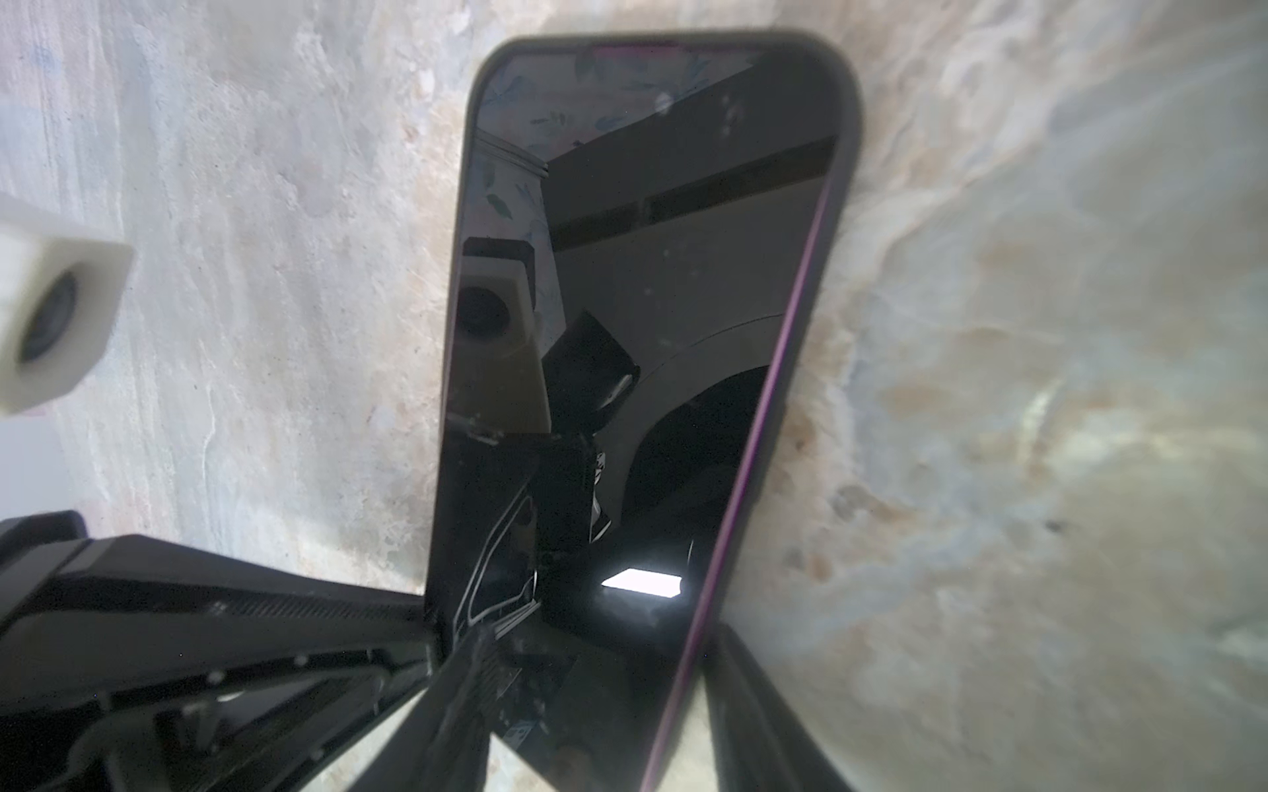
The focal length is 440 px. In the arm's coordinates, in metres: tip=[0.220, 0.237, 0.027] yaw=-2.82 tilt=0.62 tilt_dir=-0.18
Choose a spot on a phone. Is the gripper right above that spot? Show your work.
Phone: at (658, 158)
Spot straight below the gripper: (604, 640)
Gap right in the image ≈ 0.009 m
Gap up in the image ≈ 0.091 m
Image right, in the arm's axes = (cos(yaw), sin(yaw)) = (cos(-2.82), sin(-2.82)) = (-0.949, -0.316)
Image up, in the arm's axes = (-sin(yaw), cos(yaw)) = (0.316, -0.949)
Move = gap right · image right + gap up · image up = 0.009 · (-0.949, -0.316) + 0.091 · (0.316, -0.949) = (0.020, -0.089) m
Target = tip + move = (0.220, 0.237) + (0.020, -0.089) = (0.240, 0.148) m
Length of the move = √(0.020² + (-0.089)²) = 0.091 m
Lined up (within 0.02 m)? 0.091 ≥ 0.02, so no
